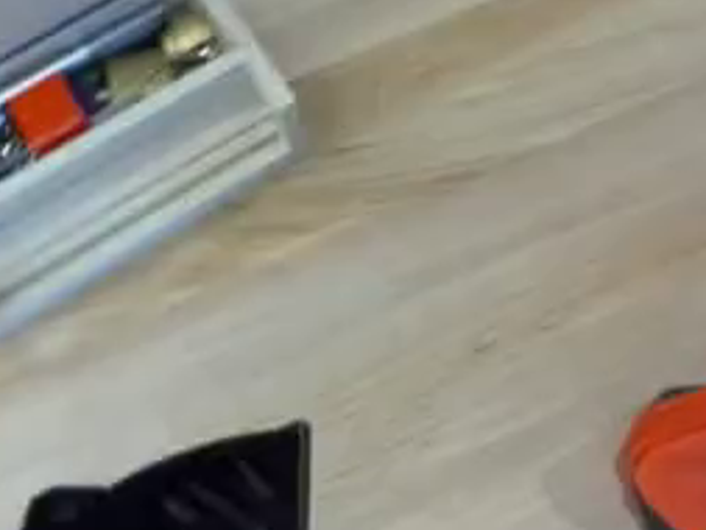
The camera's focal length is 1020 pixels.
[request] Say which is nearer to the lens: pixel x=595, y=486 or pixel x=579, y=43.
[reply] Between pixel x=595, y=486 and pixel x=579, y=43, the one more in the foreground is pixel x=595, y=486.
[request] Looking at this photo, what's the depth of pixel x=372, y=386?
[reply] Pixel x=372, y=386 has a depth from the camera of 0.445 m.
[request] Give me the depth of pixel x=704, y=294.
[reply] In this image, the depth of pixel x=704, y=294 is roughly 0.450 m.
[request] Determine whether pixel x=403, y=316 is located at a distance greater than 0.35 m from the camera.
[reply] Yes
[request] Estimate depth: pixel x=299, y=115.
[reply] Relative to the camera, pixel x=299, y=115 sits at a depth of 0.516 m.
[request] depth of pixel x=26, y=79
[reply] The range from the camera to pixel x=26, y=79 is 0.498 m.
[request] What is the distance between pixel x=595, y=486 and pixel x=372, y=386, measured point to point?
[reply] The direct distance between pixel x=595, y=486 and pixel x=372, y=386 works out to 0.103 m.
